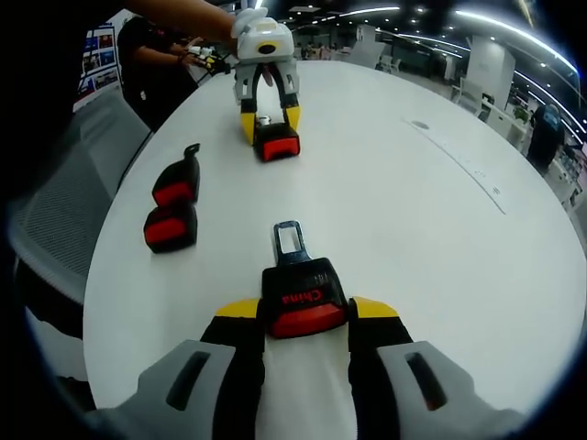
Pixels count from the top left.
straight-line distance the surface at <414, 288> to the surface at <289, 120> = 25.8 centimetres.
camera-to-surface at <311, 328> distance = 10.0 centimetres.
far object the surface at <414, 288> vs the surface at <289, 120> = The surface at <289, 120>.
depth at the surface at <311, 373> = 9.7 centimetres.
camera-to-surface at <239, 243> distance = 16.6 centimetres.
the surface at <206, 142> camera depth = 30.2 centimetres.
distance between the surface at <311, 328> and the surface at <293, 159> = 20.7 centimetres.
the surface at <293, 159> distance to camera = 24.9 centimetres.
